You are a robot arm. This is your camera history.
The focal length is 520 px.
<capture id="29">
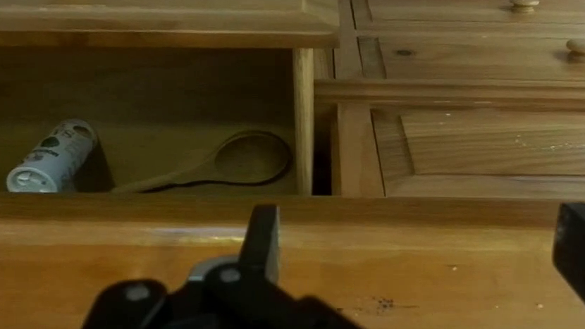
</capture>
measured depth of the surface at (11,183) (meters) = 0.44
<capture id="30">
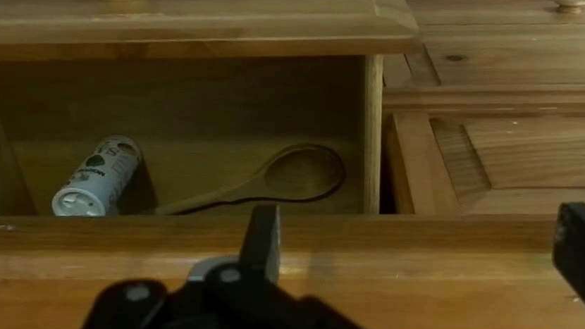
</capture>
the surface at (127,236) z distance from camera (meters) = 0.25
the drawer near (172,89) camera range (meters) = 0.46
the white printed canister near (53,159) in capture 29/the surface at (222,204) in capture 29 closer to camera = surface at (222,204) in capture 29
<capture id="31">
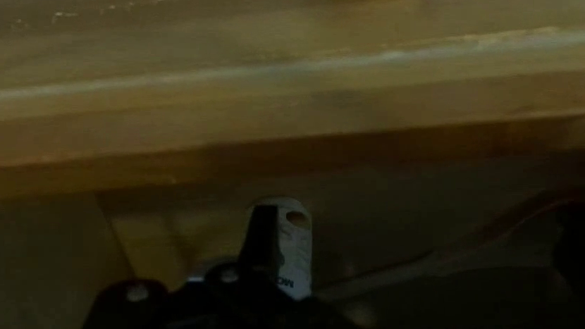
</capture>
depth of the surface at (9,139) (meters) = 0.13
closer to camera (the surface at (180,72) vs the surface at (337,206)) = surface at (180,72)
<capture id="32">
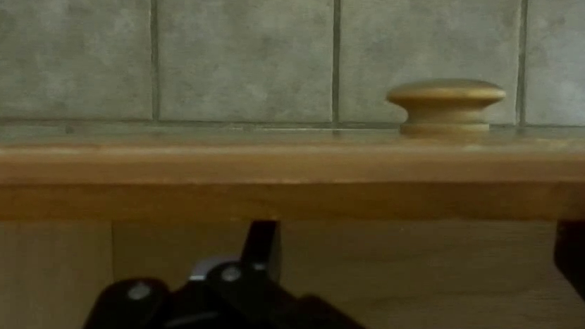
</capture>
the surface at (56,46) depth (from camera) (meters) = 0.92
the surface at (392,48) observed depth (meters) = 0.86
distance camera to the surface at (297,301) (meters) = 0.10
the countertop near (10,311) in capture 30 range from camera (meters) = 0.25
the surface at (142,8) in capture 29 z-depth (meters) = 0.35
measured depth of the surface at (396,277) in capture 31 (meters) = 0.33
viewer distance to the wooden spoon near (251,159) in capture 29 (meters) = 0.52
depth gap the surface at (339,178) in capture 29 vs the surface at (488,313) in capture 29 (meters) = 0.12
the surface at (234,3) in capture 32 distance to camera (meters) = 0.87
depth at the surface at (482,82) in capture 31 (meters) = 0.12
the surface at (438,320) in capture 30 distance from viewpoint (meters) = 0.24
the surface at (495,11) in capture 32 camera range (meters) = 0.83
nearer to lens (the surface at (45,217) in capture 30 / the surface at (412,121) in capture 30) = surface at (45,217) in capture 30
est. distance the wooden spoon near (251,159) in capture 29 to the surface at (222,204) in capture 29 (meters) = 0.24
